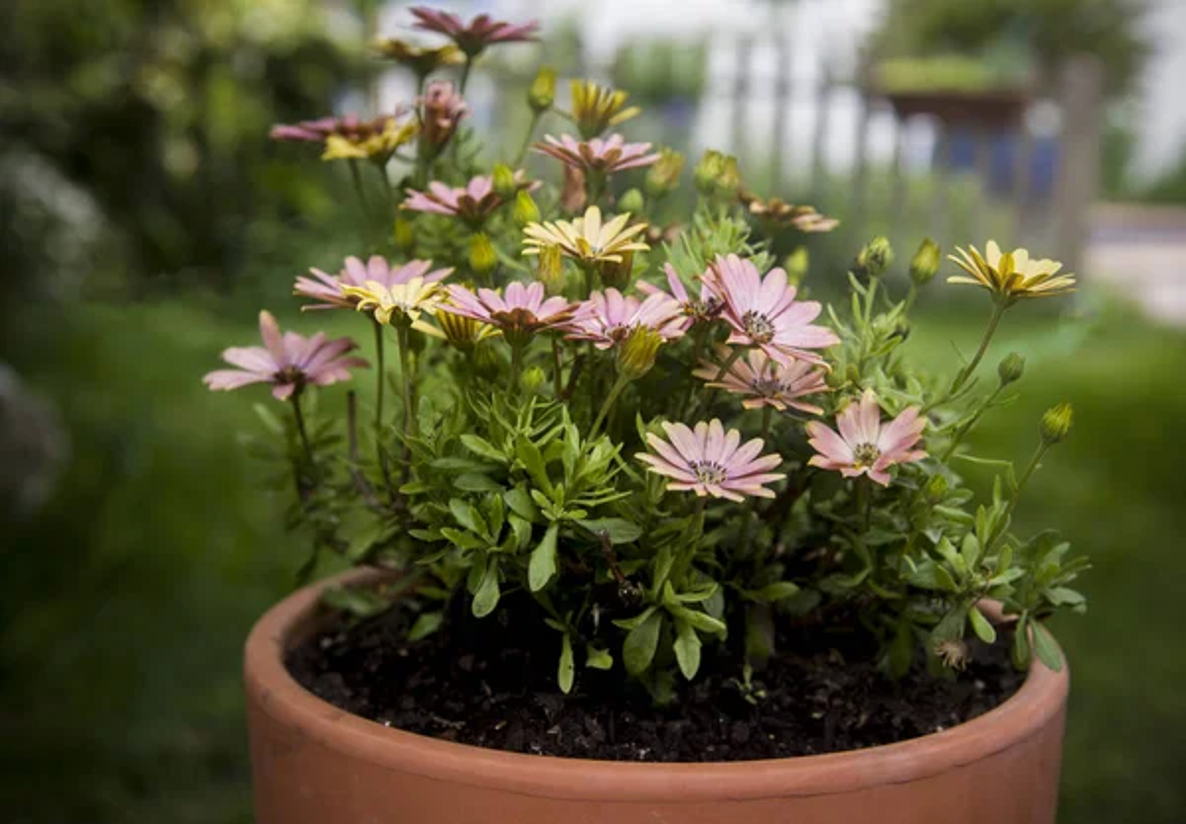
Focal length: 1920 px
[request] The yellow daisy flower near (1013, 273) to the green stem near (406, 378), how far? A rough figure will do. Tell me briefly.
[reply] roughly 22 centimeters
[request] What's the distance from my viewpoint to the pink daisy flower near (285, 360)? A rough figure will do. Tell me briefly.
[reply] Looks like 77 centimeters.
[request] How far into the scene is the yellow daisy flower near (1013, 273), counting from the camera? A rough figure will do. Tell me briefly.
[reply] 68 centimeters from the camera.
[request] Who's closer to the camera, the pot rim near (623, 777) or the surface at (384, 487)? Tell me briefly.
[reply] The pot rim near (623, 777) is in front.
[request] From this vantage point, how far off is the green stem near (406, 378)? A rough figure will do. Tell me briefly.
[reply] Depth: 71 centimeters.
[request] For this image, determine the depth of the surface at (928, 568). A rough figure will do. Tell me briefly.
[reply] 72 centimeters.
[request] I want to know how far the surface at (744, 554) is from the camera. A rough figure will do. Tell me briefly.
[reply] Looks like 75 centimeters.
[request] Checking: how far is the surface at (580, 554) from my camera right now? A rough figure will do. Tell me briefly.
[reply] The camera is 71 centimeters from the surface at (580, 554).
